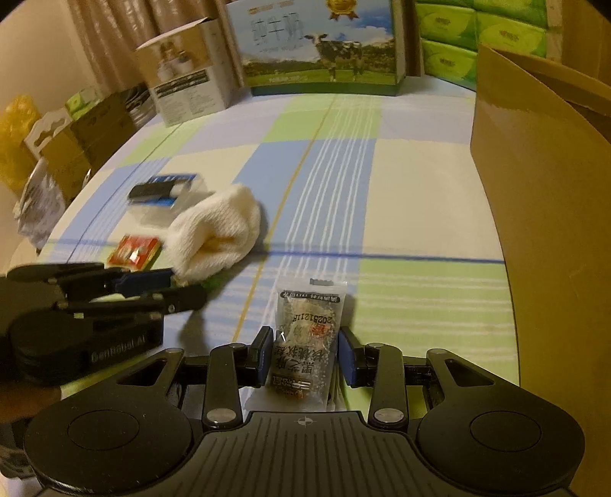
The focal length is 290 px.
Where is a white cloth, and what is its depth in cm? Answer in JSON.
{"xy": [217, 232], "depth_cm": 19.7}
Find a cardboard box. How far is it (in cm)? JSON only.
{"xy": [185, 66], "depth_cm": 37.3}
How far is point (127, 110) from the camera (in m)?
1.012
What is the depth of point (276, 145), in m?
0.327
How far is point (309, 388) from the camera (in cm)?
12.7
